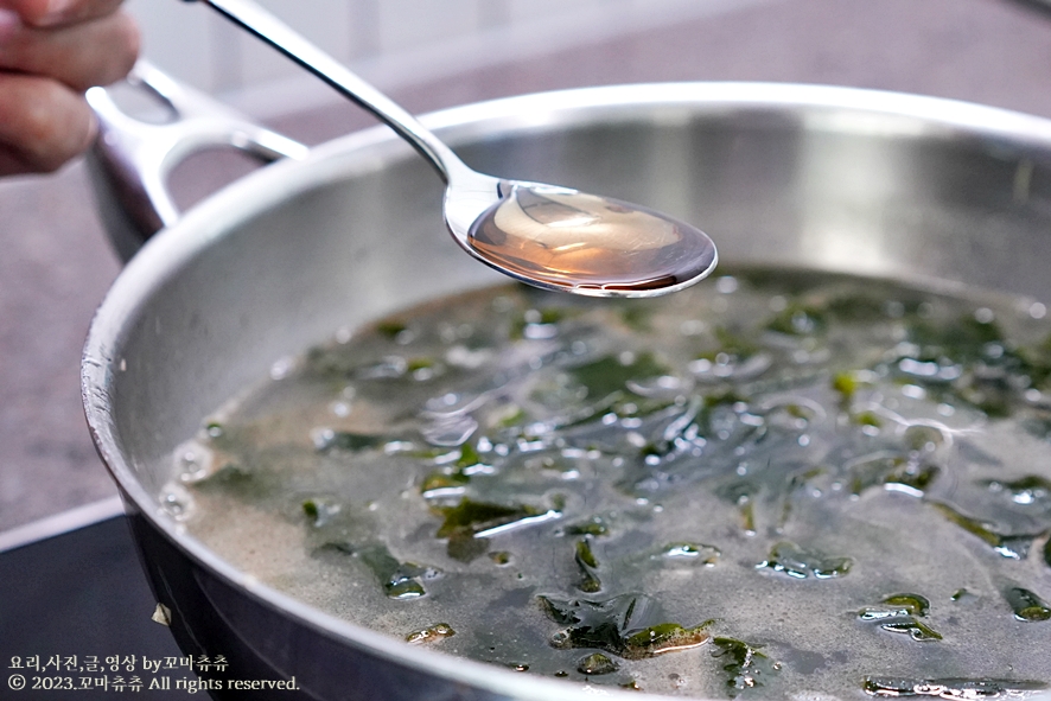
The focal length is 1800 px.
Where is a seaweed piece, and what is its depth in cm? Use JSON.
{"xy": [619, 626], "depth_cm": 40.2}
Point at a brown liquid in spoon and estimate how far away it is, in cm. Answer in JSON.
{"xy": [588, 242], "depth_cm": 43.9}
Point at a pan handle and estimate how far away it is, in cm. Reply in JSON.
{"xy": [160, 152], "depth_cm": 47.3}
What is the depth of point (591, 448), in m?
0.466
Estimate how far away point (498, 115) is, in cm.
52.7
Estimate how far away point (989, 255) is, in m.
0.545
